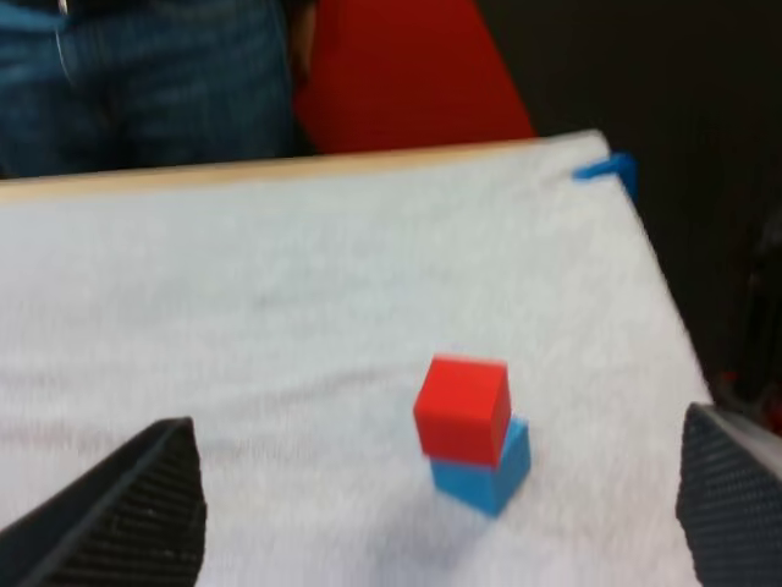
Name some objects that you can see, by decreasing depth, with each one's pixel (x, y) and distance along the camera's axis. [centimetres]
- blue clamp: [623, 165], 65.6 cm
- white tablecloth: [298, 325], 53.7 cm
- blue cube: [486, 489], 38.5 cm
- red cube: [462, 407], 36.1 cm

